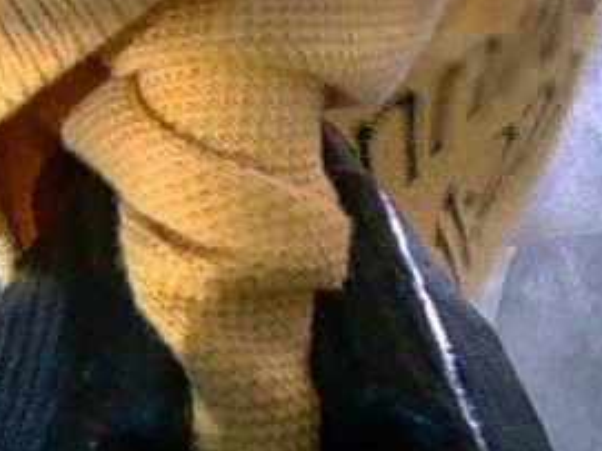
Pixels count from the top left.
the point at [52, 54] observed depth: 0.065 m.
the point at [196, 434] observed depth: 0.063 m.
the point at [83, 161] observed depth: 0.069 m.
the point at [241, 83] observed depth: 0.064 m.
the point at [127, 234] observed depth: 0.065 m.
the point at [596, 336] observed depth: 0.923 m.
